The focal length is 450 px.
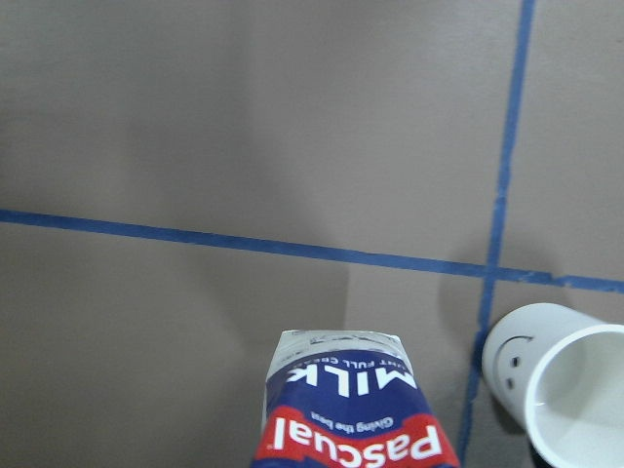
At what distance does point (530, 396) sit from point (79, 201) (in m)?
0.344

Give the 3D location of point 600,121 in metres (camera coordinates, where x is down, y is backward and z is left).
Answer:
(-0.088, -0.346, -0.220)

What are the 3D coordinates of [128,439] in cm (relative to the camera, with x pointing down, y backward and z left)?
(16.1, -36.0, 14.7)

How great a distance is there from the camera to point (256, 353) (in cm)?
35.6

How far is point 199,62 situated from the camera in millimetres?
343

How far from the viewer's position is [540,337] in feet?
0.962

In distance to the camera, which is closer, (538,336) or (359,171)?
(538,336)

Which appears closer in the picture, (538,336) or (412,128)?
(538,336)

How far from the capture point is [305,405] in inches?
7.04

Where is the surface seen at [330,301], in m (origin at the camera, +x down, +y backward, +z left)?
(0.051, -0.354, -0.014)

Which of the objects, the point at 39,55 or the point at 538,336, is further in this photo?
the point at 39,55

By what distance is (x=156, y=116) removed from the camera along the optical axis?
1.131 feet

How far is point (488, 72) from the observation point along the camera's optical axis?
0.344 m

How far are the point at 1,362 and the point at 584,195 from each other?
0.474 metres

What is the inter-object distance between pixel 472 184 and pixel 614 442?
0.201 m

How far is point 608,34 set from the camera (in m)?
0.343

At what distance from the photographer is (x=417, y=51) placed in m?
0.343

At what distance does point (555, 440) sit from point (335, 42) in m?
0.327

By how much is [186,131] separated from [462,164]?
8.36 inches

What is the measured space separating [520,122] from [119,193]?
1.022ft

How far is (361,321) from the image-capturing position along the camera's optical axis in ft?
1.165
